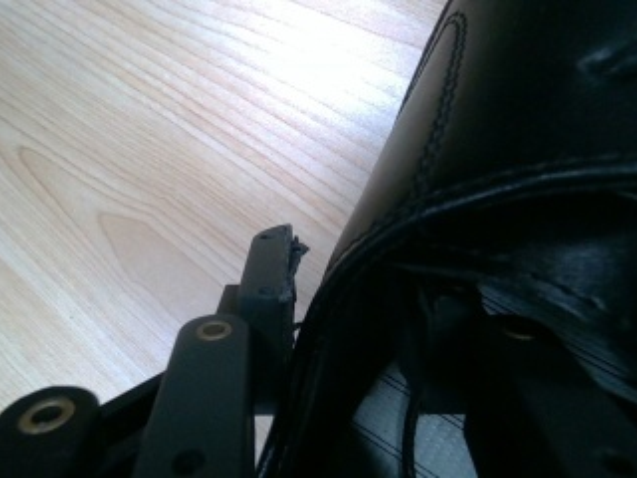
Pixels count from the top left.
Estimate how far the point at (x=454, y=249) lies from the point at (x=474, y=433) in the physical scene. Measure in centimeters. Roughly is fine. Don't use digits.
Three centimetres
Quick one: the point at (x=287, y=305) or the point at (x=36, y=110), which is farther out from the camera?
The point at (x=36, y=110)
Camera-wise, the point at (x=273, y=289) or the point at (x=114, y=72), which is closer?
The point at (x=273, y=289)
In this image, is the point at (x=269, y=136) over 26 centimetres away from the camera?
No
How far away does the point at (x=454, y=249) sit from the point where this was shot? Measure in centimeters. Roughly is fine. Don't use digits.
Seven centimetres
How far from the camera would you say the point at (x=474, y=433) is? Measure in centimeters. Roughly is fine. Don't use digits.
Eight centimetres
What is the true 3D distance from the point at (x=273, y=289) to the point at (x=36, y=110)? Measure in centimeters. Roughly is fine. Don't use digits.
Nineteen centimetres
